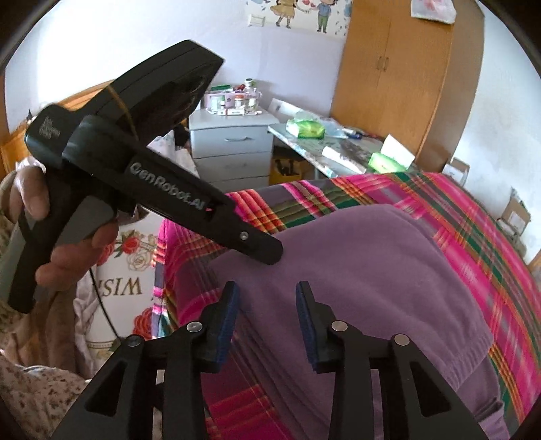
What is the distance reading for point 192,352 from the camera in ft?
0.205

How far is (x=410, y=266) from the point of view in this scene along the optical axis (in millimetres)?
153

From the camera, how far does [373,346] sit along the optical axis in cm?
6.7

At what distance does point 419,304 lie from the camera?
12.8cm

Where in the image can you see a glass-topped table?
[314, 149]

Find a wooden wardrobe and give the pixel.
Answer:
(399, 85)

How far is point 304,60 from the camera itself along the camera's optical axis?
1032mm

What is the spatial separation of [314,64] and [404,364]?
158.5cm

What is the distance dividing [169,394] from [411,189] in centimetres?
41.5

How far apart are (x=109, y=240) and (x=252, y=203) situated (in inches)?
6.34

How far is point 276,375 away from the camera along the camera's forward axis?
0.344ft

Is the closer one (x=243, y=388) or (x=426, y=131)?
(x=243, y=388)

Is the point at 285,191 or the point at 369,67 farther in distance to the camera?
the point at 369,67

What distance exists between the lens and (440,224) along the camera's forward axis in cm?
25.2

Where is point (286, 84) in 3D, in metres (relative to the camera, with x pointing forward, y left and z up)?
(1.140, -0.113, 0.985)

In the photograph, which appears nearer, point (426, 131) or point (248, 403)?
point (248, 403)

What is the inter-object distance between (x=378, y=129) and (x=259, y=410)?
1335mm

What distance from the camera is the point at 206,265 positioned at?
168 millimetres

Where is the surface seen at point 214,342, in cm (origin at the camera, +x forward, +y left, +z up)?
(7.2, 2.2, -4.3)

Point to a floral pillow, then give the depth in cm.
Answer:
[125, 271], 46.1 cm
